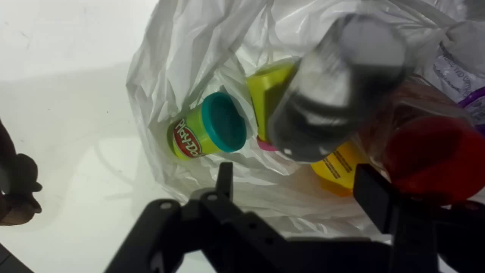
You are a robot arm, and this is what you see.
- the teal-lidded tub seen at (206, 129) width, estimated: 40 millimeters
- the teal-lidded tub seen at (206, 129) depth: 207 millimeters
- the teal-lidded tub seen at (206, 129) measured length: 64 millimeters
